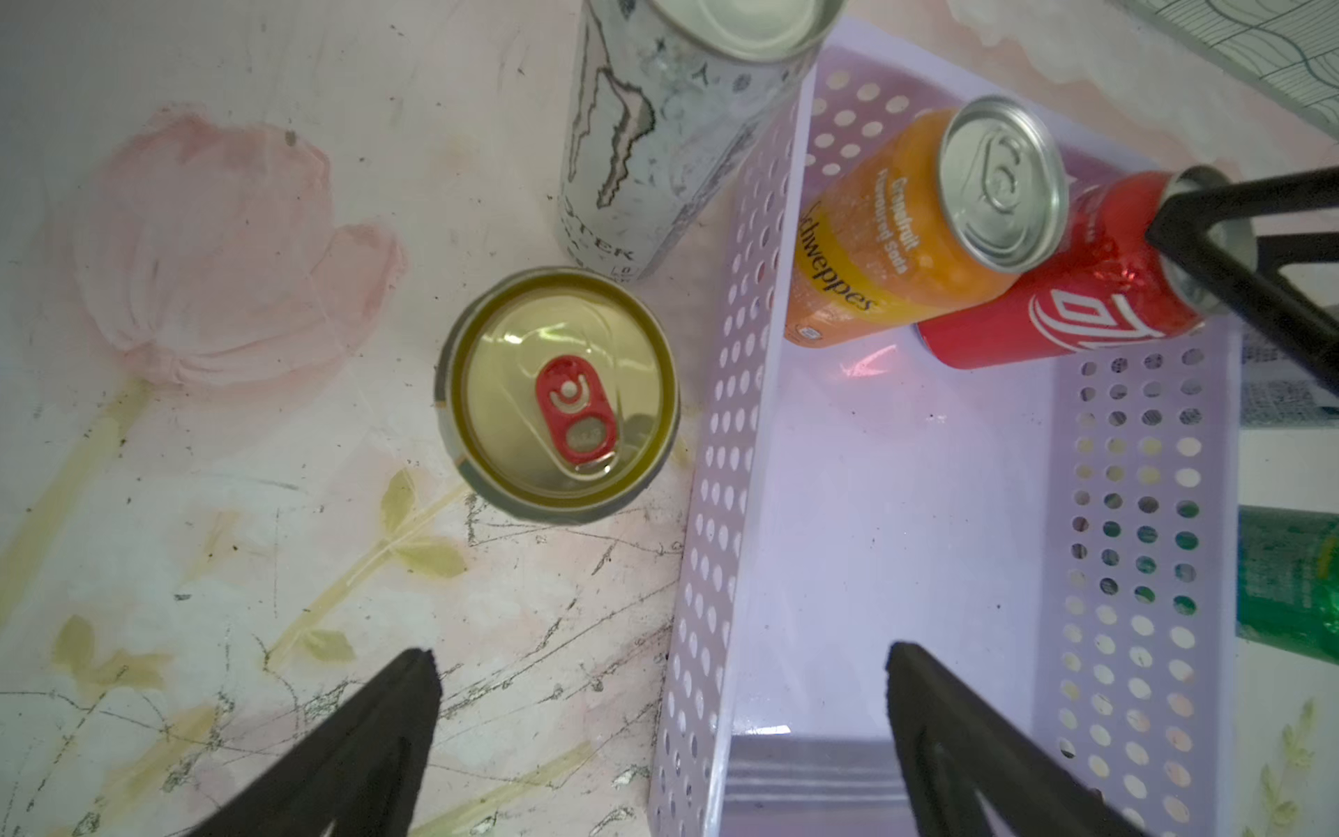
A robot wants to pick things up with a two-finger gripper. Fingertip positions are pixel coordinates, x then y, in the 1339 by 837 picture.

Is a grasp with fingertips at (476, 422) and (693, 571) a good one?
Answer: No

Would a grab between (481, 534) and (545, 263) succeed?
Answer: Yes

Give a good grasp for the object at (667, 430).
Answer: [[438, 315], [667, 486]]

